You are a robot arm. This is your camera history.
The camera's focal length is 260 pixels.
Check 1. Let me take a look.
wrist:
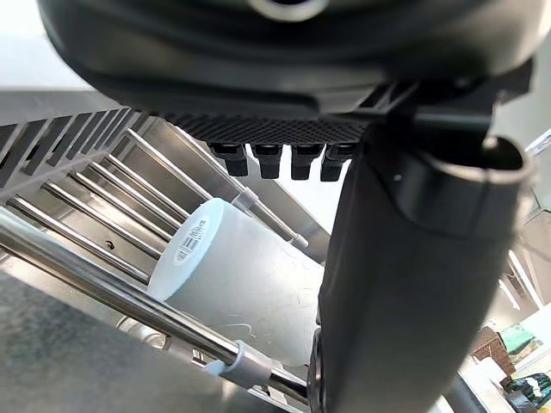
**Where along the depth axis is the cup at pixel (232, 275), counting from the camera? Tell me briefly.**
Roughly 13.3 centimetres from the viewpoint.

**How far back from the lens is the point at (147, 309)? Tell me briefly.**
7.9 centimetres, roughly.

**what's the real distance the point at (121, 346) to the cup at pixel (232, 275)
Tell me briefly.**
approx 7.0 centimetres

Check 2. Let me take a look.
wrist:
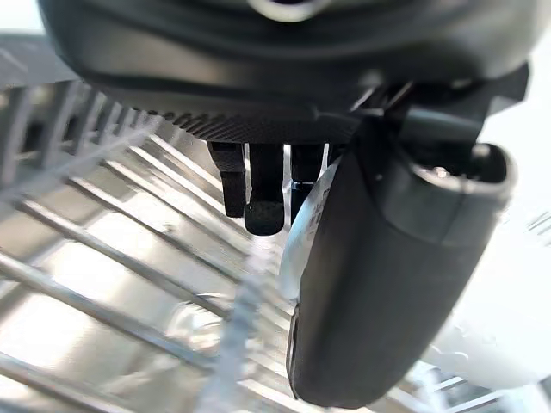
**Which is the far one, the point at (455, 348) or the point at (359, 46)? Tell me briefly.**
The point at (455, 348).

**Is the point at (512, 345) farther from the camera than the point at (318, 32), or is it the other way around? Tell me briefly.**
I'd go with the point at (512, 345).

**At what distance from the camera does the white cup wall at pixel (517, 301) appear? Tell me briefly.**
Roughly 8.1 centimetres from the viewpoint.

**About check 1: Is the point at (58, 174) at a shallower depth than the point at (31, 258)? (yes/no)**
no

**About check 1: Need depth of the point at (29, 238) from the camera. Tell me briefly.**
Depth: 6.4 centimetres.

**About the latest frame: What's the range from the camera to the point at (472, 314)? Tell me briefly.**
8.1 centimetres from the camera.

